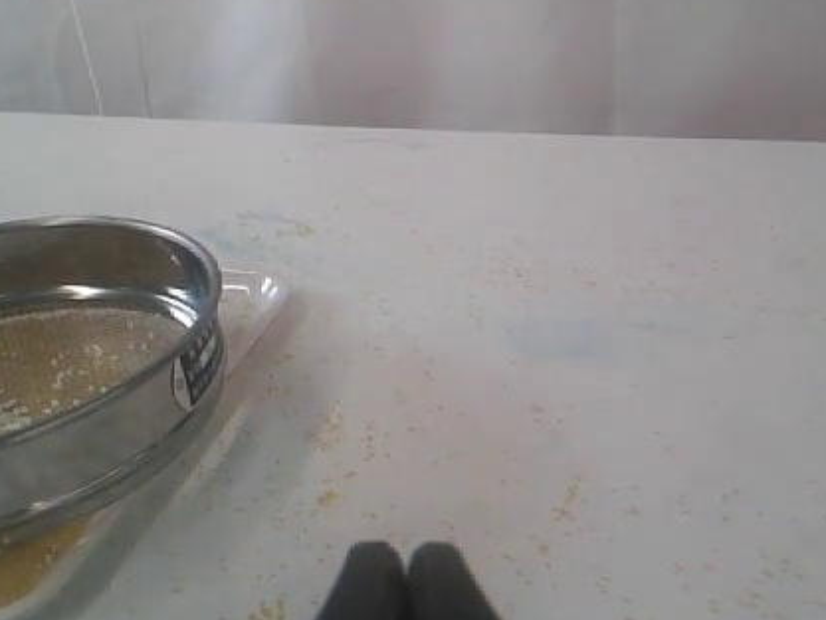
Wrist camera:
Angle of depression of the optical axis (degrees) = 30
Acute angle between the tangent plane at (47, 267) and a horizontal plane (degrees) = 86
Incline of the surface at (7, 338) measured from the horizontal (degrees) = 2
